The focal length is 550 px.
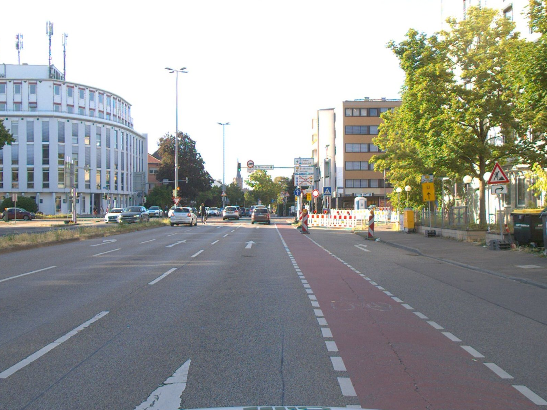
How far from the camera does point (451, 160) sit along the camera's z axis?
2480 centimetres

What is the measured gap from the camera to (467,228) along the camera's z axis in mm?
24714

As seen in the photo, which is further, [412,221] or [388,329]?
[412,221]

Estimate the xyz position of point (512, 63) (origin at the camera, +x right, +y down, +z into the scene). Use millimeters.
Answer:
(5939, -3360, 13849)

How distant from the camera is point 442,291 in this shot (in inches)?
413

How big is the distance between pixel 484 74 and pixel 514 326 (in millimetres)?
18751

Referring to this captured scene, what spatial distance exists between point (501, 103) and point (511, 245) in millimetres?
6954

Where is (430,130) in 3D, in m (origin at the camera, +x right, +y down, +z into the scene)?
(6.90, -3.14, 24.39)

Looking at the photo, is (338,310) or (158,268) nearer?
(338,310)

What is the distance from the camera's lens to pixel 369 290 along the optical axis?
34.4 ft

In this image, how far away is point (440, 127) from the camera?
80.3ft

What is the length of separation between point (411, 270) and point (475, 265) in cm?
227

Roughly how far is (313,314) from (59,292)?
4594 millimetres

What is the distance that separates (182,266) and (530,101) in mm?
9107

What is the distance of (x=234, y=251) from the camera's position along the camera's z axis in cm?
1927

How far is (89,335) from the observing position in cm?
652

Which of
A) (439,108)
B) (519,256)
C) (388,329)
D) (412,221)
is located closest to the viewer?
(388,329)

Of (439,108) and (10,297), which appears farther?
(439,108)

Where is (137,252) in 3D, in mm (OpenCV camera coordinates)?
(-4592, 1521, 18474)

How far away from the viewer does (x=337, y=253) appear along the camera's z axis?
19.1 metres

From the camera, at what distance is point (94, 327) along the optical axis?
686cm

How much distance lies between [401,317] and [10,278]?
8.20m

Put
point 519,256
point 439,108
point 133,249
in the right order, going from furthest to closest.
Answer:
point 439,108 > point 133,249 > point 519,256
